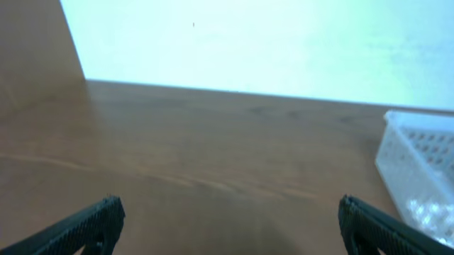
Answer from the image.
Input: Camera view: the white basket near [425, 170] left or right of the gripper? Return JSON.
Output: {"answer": "right"}
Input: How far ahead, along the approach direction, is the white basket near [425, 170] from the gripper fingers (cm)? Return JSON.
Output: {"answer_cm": 12.8}
